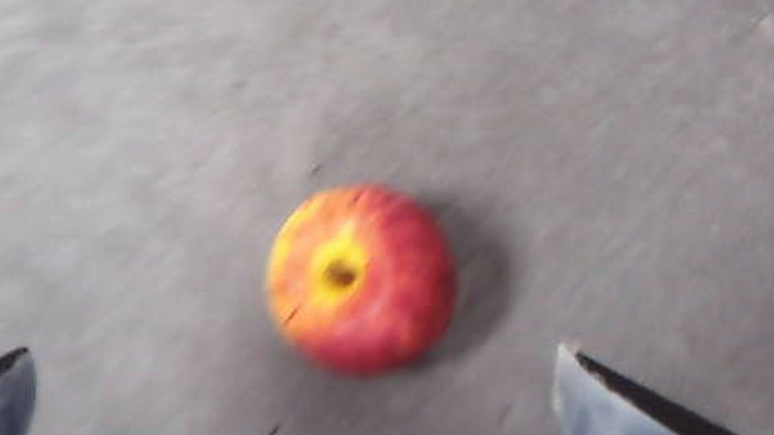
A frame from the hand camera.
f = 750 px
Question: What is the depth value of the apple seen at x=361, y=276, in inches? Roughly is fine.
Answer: Around 11 in.

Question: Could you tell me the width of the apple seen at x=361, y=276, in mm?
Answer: I'd put it at 75 mm.

